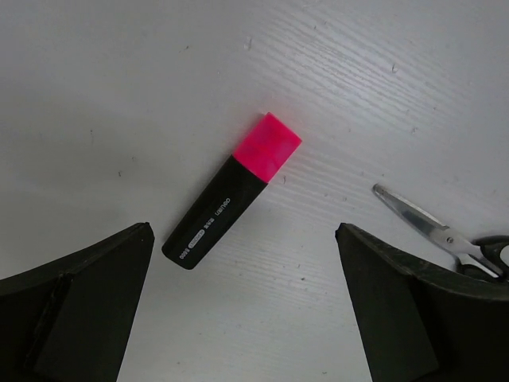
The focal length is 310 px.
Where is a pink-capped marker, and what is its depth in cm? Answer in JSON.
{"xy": [271, 142], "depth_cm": 17.2}
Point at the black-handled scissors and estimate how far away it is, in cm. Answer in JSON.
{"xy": [483, 259], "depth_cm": 22.8}
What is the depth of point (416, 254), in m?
0.223
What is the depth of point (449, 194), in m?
0.214
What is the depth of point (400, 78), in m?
0.188
